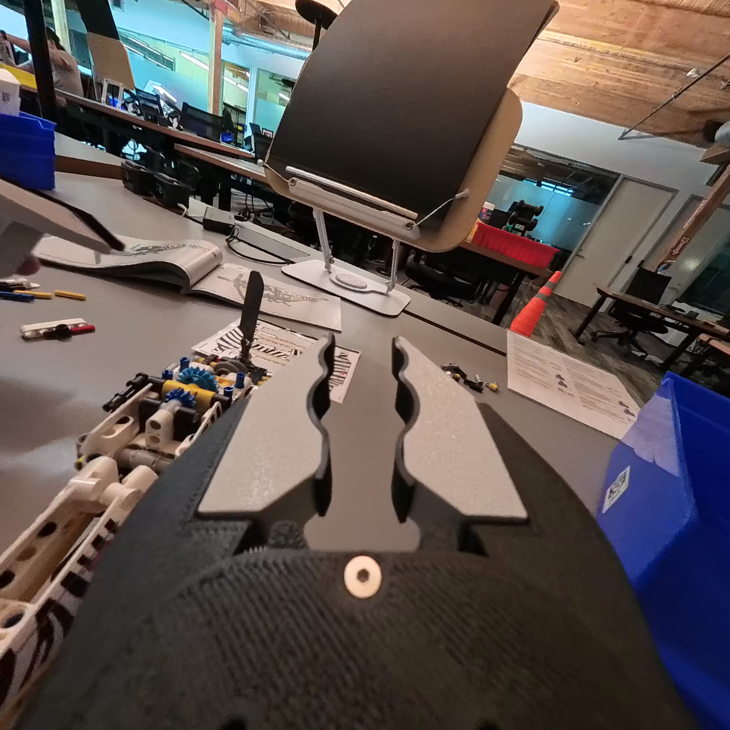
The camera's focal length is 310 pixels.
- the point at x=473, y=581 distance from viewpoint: 49 millimetres.
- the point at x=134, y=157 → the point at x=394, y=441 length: 3688 millimetres.
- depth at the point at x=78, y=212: 179 millimetres.
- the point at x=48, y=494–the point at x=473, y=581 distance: 203 millimetres.
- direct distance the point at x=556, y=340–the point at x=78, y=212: 4140 millimetres.
